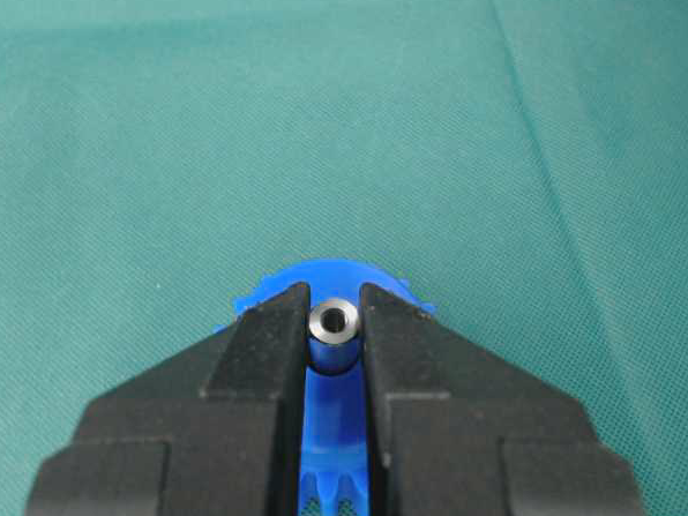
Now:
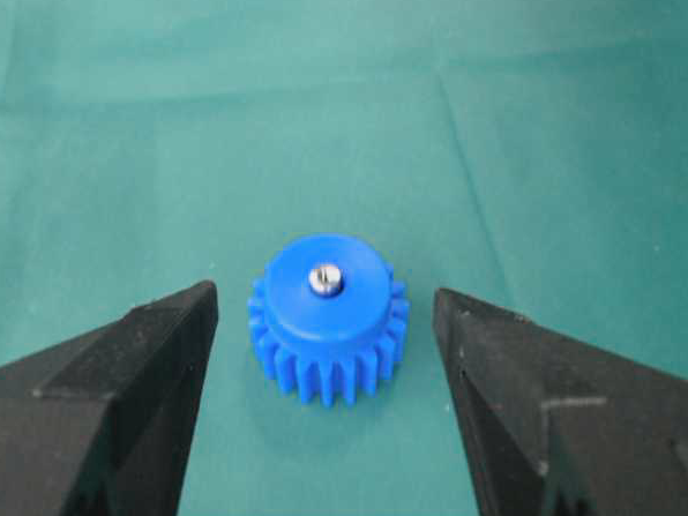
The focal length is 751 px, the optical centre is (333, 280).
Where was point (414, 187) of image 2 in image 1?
[458, 165]
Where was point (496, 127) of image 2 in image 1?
[575, 74]
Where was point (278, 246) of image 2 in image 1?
[258, 256]
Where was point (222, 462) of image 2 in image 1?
out of view
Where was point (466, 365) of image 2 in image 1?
on the gripper
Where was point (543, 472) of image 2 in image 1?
on the gripper
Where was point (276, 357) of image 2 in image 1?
hidden
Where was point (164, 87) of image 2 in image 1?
[97, 10]
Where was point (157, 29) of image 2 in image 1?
out of view
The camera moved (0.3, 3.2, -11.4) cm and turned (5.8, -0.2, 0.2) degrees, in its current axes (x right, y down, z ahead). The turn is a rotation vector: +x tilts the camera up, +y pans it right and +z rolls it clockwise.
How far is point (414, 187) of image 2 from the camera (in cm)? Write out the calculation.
Same point in image 1: (458, 165)
Lens distortion: small
Without the rotation = (458, 165) rotated by (-5.8, 0.2, -0.2) degrees = (459, 241)
Parallax in y = 241 − 187 = 54 px
Pixels from centre = 241 − 280 = -39 px
Depth = (focal length × move down − pixels from centre × move ahead) ÷ parallax = (751 × 3.2 − (-39) × (-11.4)) ÷ 54 = (2403.2 − 444.6) ÷ 54 = 1958.6 ÷ 54 = 36.3 cm
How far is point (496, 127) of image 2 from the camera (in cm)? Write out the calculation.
Same point in image 1: (575, 74)
Lens distortion: small
Without the rotation = (575, 74) rotated by (-5.8, 0.2, -0.2) degrees = (572, 153)
Parallax in x = 572 − 496 = 76 px
Pixels from centre = 572 − 333 = 239 px
Depth = (focal length × move right − pixels from centre × move ahead) ÷ parallax = (751 × 0.3 − 239 × (-11.4)) ÷ 76 = (225.3 − (-2724.6)) ÷ 76 = 2949.9 ÷ 76 = 38.8 cm
